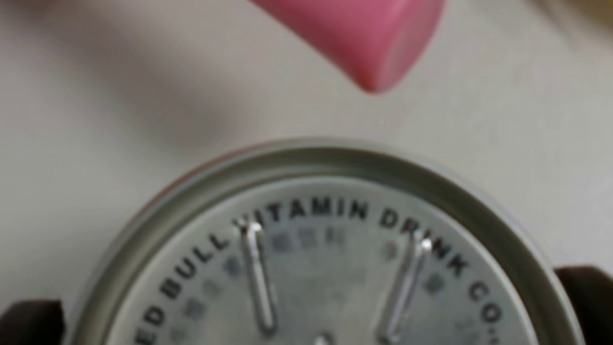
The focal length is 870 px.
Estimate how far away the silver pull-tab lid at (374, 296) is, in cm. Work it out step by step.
Actual size ≈ 5.4 cm
Opposite edges: (85, 296), (566, 296)
Size in the image = 566 − 85 = 481 px
Depth = focal length × actual size ÷ size in the image = 870 × 5.4 ÷ 481 = 9.8 cm
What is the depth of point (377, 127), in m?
0.18
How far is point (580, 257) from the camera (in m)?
0.17
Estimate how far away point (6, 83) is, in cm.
17.9
